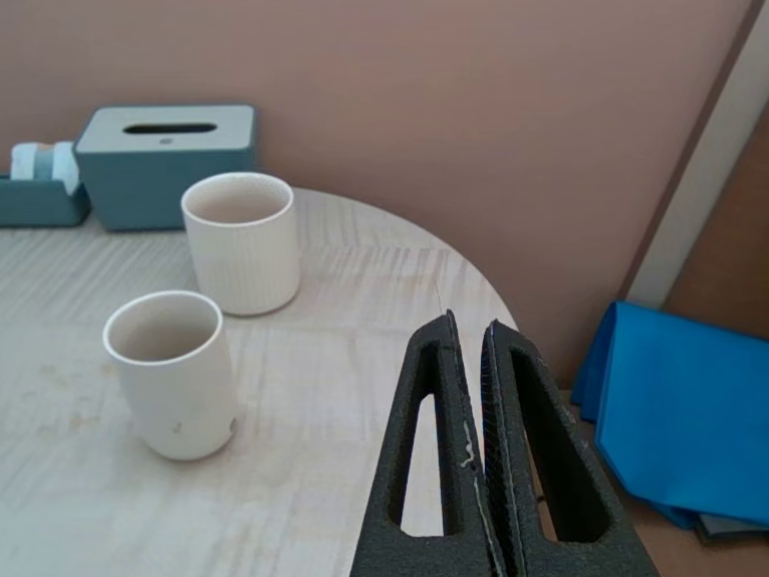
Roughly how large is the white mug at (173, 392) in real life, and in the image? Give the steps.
True size ≈ 11.6 cm
Endpoints: (156, 292), (186, 459)
Size in pixels = √((186 - 156)² + (459 - 292)²) = 170 px
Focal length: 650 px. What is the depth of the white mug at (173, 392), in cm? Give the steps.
Distance = focal length × true size / size in pixels = 650 × 11.6 / 170 = 44.4 cm
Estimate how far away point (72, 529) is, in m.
0.41
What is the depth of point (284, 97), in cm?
71.5
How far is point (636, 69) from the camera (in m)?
0.71
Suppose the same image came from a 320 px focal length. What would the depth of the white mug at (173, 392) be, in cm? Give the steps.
Distance = focal length × true size / size in pixels = 320 × 11.6 / 170 = 21.8 cm
